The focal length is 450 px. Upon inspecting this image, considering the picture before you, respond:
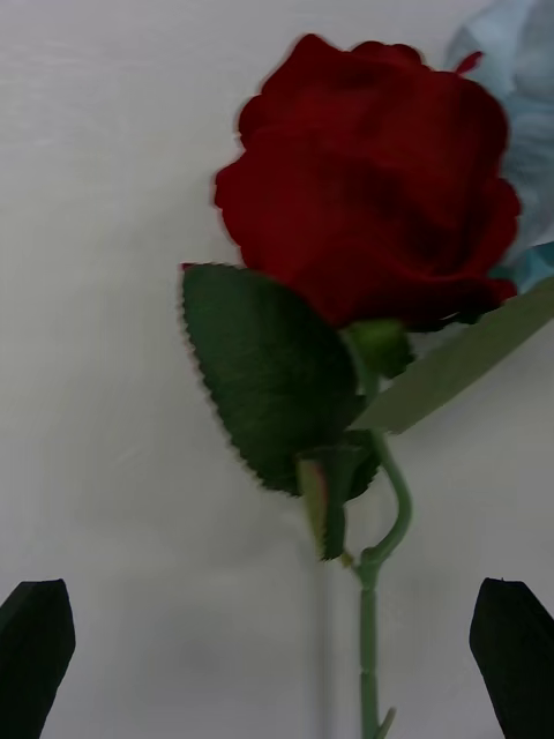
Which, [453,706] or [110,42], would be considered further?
[453,706]

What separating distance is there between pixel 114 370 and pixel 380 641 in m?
0.14

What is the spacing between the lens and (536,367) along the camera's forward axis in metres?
0.18

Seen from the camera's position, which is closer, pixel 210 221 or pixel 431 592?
pixel 210 221

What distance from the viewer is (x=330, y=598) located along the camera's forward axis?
165 mm

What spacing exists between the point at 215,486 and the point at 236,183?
0.10 meters

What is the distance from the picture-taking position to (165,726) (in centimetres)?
15.7

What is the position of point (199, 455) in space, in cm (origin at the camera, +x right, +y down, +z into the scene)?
(-2.6, 2.9, 15.4)

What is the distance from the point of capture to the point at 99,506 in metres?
0.15

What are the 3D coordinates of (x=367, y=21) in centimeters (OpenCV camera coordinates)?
(3.3, -12.2, 15.7)

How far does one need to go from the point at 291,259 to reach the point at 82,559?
12.0cm

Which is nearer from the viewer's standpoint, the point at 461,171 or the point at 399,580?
the point at 461,171

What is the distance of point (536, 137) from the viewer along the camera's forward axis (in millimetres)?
103

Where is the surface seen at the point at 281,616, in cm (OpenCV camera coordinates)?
(0.2, 8.9, 16.2)

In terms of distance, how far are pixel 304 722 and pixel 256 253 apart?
170mm

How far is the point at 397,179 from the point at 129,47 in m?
0.11

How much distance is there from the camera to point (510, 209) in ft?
0.35

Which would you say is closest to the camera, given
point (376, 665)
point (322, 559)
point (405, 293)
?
point (405, 293)

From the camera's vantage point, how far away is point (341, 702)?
168mm

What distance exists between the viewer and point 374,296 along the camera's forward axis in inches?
3.88

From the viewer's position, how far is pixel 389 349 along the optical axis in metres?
0.10

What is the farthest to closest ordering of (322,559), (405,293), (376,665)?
(376,665), (322,559), (405,293)

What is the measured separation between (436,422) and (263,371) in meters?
0.09
